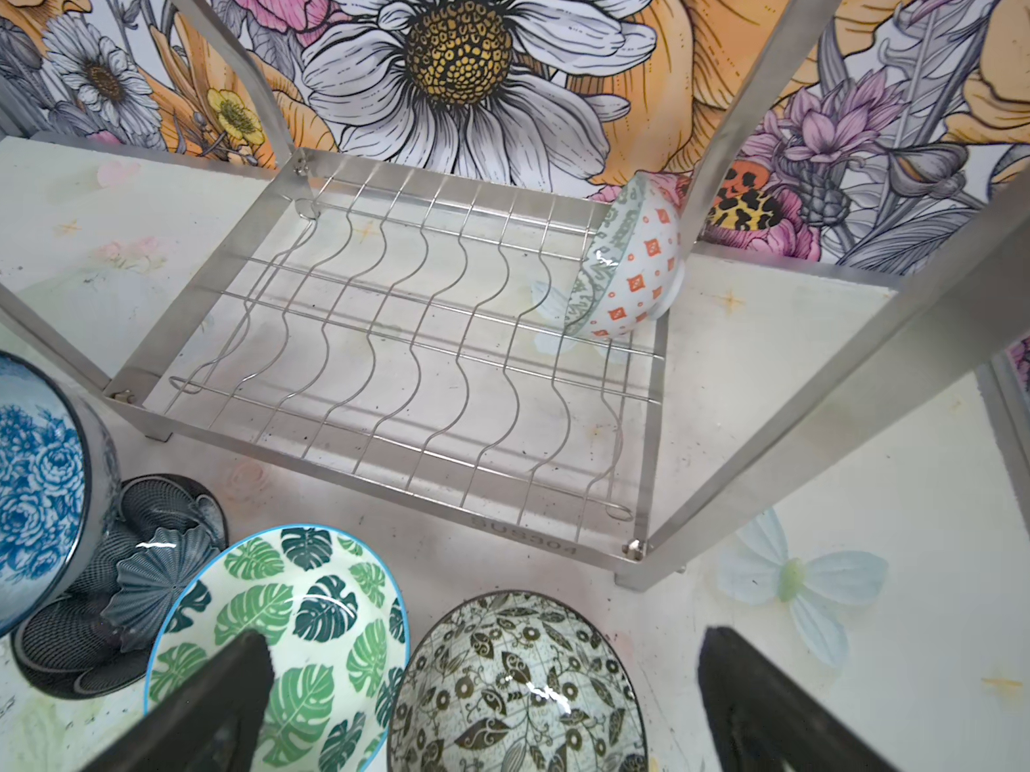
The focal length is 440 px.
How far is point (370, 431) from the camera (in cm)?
35.7
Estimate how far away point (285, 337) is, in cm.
40.6
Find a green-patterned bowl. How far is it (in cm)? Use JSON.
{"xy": [302, 584], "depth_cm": 26.8}
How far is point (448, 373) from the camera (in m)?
0.383
